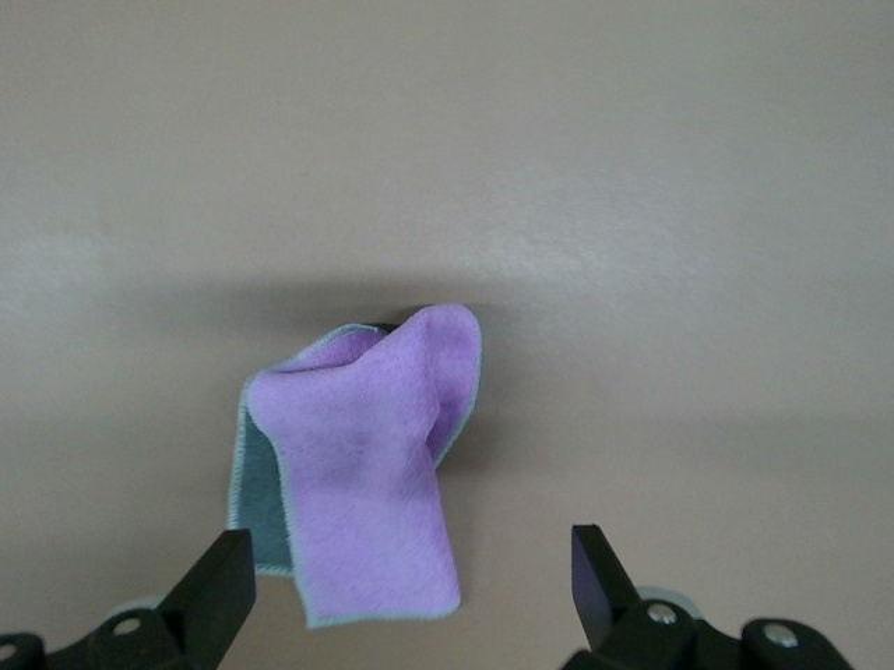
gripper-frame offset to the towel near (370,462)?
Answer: 3.1 centimeters left; 2.3 centimeters down; 12.7 centimeters forward
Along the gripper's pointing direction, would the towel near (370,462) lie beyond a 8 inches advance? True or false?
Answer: False
